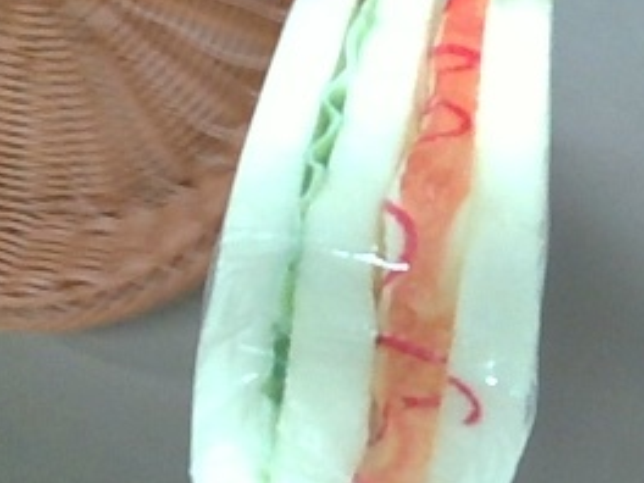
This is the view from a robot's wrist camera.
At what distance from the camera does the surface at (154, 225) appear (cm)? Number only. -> 39.0
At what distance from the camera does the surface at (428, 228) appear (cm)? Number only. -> 14.6
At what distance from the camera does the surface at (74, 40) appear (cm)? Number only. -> 40.2
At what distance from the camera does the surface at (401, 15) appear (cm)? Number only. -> 17.6
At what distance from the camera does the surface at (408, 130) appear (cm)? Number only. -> 15.9
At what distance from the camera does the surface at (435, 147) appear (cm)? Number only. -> 15.5
